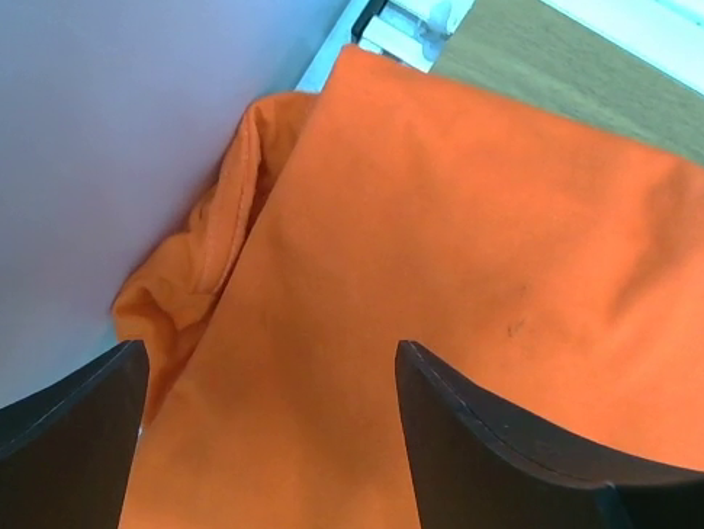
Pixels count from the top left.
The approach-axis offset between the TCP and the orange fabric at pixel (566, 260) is 5 centimetres.
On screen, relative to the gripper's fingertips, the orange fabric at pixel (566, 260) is higher.
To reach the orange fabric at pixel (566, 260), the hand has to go right.
